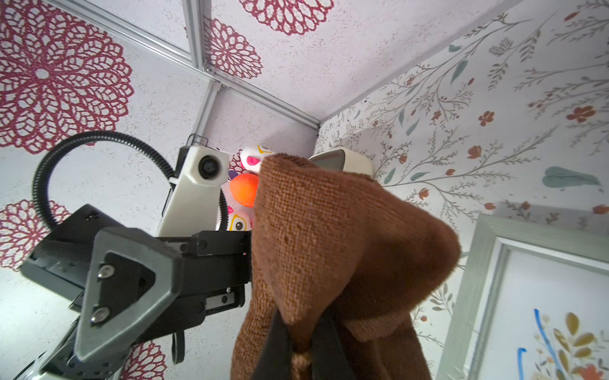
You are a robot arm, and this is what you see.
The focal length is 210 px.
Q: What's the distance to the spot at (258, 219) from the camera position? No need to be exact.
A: 8cm
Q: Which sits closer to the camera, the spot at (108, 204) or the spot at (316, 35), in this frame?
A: the spot at (316, 35)
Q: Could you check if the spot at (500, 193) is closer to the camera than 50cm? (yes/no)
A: yes
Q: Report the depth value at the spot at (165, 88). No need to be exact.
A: 64cm
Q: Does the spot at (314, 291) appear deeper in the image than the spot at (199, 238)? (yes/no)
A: no
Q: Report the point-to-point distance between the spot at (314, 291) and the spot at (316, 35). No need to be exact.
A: 51cm
